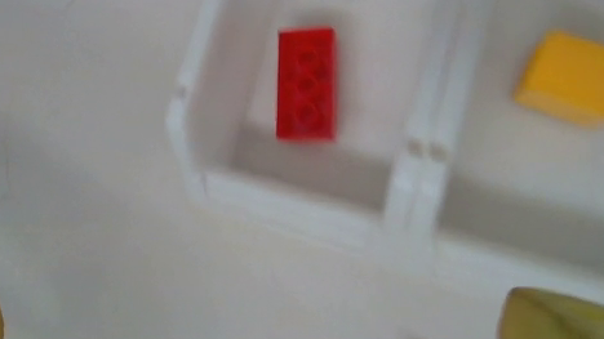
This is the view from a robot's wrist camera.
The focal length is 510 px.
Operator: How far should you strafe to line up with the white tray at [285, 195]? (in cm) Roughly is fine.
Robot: Right by 2 centimetres.
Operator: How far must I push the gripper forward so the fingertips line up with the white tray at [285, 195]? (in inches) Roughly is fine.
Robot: 6 inches.
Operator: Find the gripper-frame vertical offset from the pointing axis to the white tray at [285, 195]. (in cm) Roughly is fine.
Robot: Down by 7 centimetres.
